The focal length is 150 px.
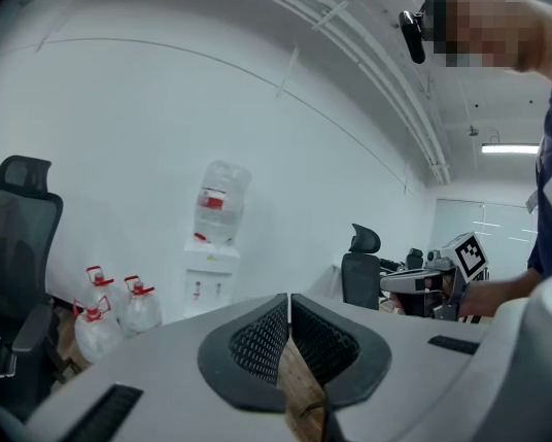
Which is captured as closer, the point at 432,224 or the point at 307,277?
the point at 307,277

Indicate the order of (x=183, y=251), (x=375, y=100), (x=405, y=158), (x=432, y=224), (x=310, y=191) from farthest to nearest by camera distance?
(x=432, y=224) > (x=405, y=158) > (x=375, y=100) > (x=310, y=191) > (x=183, y=251)

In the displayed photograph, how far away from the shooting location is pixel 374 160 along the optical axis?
166.7cm

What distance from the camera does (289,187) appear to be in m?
1.210

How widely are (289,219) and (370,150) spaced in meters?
1.405

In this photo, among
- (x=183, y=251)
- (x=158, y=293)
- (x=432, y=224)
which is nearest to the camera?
(x=183, y=251)

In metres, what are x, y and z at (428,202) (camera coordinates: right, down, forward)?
(3.582, -0.422, 2.674)

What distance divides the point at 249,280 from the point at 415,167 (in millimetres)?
3534

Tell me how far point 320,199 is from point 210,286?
1.104 m

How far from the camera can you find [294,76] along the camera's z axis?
1096 mm

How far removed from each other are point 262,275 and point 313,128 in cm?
135.0

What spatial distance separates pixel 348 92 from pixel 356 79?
37.4 centimetres

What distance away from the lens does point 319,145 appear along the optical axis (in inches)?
50.83

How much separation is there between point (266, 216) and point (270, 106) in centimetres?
87.4

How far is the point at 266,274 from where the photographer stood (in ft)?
3.977

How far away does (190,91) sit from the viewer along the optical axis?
2.602 ft

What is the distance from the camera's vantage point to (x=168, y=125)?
0.785 m

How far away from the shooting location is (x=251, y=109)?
99.6 centimetres

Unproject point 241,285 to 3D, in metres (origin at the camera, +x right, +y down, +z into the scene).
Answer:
(-0.267, 0.496, 1.133)

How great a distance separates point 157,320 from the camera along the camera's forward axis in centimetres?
72.5

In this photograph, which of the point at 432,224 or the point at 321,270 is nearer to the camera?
the point at 321,270

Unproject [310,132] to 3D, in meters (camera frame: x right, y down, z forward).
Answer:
(0.297, -0.787, 1.235)

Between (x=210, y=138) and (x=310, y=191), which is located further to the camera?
(x=310, y=191)
